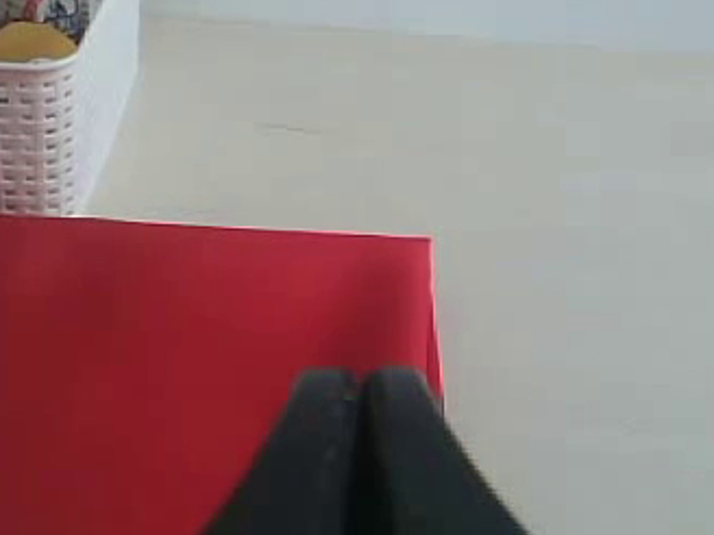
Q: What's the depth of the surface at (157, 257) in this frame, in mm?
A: About 449 mm from the camera.
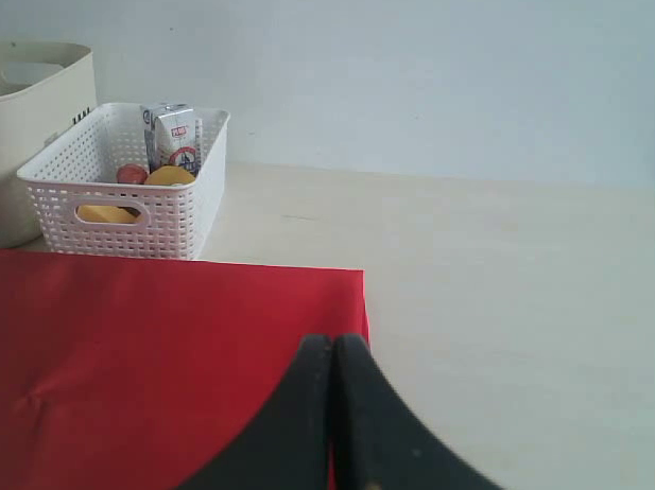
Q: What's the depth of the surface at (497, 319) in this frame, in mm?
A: About 446 mm from the camera.
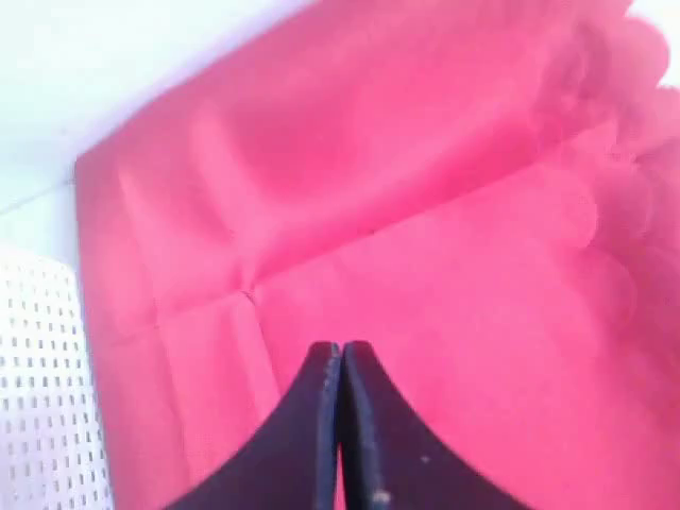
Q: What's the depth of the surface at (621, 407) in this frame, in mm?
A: About 219 mm from the camera.
